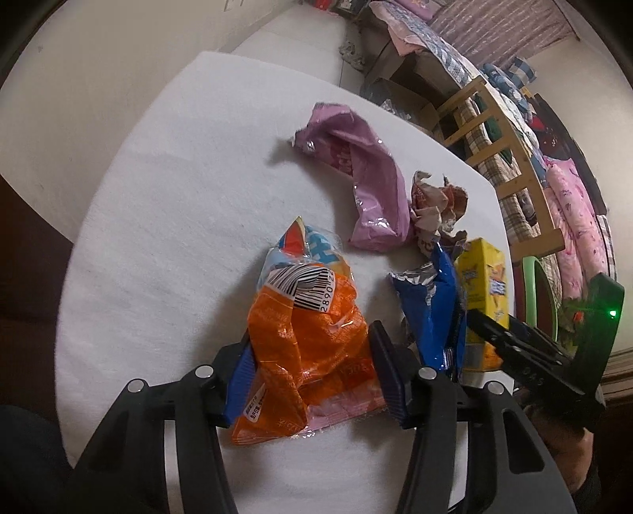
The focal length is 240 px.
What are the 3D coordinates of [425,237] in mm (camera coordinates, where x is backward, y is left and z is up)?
(-186, -88, 24)

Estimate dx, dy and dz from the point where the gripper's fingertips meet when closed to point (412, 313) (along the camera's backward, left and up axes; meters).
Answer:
(-0.020, -0.062, 0.004)

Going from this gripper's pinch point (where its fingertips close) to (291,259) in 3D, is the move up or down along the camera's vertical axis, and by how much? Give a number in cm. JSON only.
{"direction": "up", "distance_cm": 3.8}

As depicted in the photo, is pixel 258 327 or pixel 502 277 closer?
pixel 258 327

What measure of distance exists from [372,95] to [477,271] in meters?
0.85

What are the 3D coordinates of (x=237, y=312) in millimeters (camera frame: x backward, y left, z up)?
(-140, 49, -28)

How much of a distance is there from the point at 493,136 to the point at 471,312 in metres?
0.85

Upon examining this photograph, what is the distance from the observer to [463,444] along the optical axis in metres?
0.19

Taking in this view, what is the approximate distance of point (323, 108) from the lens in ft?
0.52

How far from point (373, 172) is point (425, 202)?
55 mm

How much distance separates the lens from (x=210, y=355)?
4.99 inches

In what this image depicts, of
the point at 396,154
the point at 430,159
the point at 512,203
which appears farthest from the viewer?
the point at 512,203

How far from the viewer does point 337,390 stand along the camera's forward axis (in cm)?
10.5

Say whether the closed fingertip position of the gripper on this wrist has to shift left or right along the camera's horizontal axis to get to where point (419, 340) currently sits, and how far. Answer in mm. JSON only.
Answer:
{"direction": "right", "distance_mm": 63}

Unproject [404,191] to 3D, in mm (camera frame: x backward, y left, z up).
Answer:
(-172, -66, 58)

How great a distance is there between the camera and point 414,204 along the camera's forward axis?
0.19m

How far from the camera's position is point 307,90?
21.7 centimetres

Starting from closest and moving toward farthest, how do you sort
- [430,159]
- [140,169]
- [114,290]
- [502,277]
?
[114,290] → [140,169] → [502,277] → [430,159]

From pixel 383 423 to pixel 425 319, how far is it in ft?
0.31

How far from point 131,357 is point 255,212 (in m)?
0.13

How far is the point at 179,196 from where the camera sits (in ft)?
0.46

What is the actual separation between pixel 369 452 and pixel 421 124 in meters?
1.11

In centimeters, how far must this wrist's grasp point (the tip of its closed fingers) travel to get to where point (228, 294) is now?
5.8

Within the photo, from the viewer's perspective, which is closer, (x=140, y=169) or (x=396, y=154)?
(x=140, y=169)

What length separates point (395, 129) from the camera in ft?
0.85

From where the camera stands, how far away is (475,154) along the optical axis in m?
0.63

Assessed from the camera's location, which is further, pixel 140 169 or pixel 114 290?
pixel 140 169
